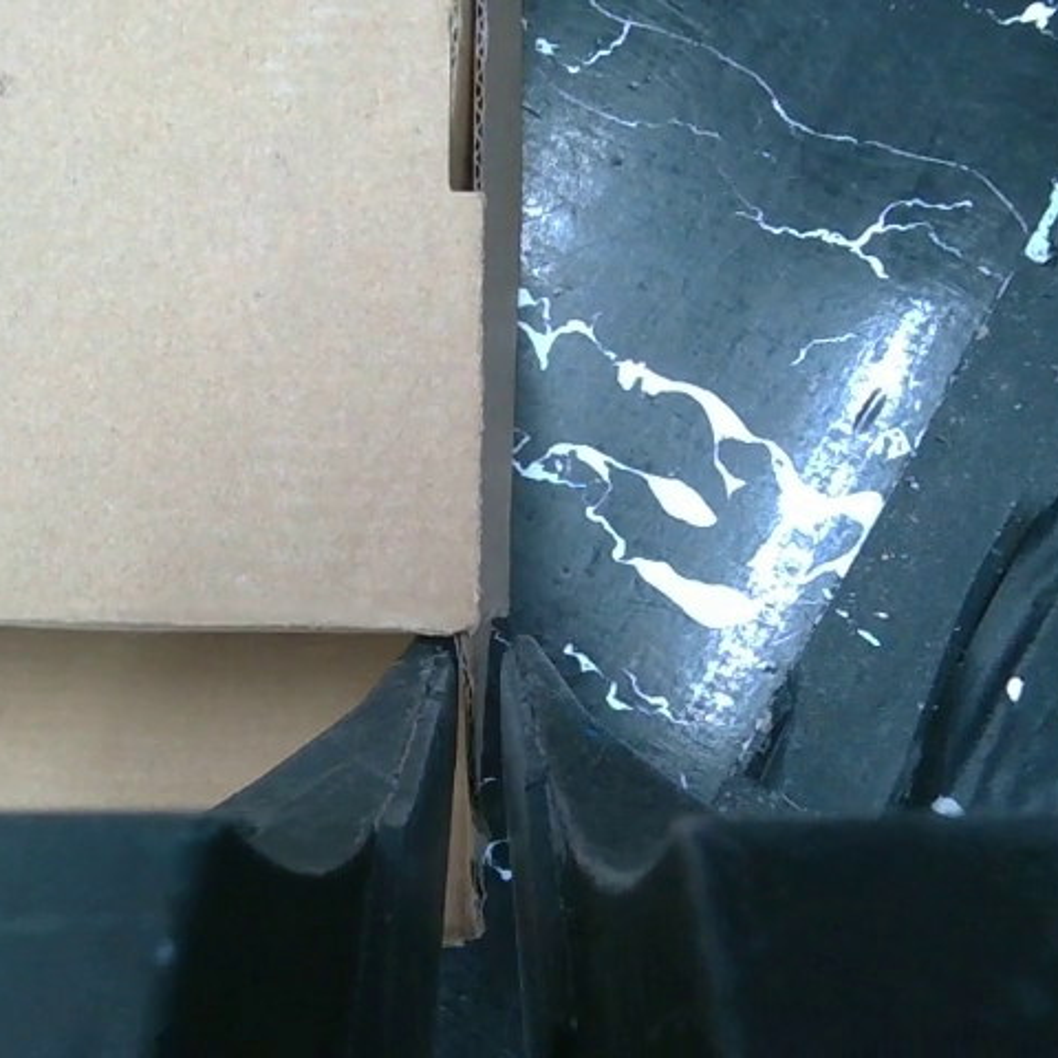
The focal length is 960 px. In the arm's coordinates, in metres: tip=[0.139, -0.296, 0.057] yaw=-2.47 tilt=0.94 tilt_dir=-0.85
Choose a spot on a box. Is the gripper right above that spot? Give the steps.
Box: pixel (49, 270)
Spot straight below the gripper: (492, 640)
Gap right in the image: about -0.058 m
Gap up in the image: about 0.055 m
Image right, in the arm's axes = (cos(yaw), sin(yaw)) = (cos(-2.47), sin(-2.47)) = (-0.783, -0.622)
Image up, in the arm's axes = (-sin(yaw), cos(yaw)) = (0.622, -0.783)
Move = gap right * image right + gap up * image up = -0.058 * (-0.783, -0.622) + 0.055 * (0.622, -0.783) = (0.080, -0.007) m
New position = tip + move = (0.139, -0.296) + (0.080, -0.007) = (0.219, -0.303) m
Length of the move = sqrt(0.080^2 + (-0.007)^2) = 0.080 m
Lined up (within 0.02 m)? 0.080 >= 0.02, so no
